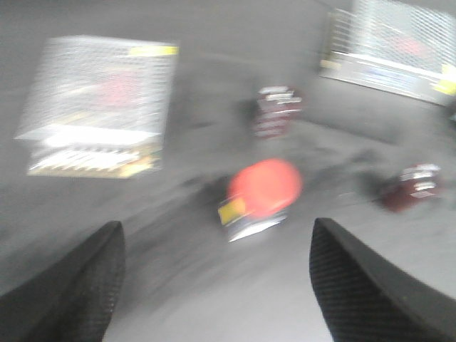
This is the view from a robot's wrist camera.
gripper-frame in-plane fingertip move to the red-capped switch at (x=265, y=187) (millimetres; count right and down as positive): 33, 40
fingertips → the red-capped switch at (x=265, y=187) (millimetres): 131
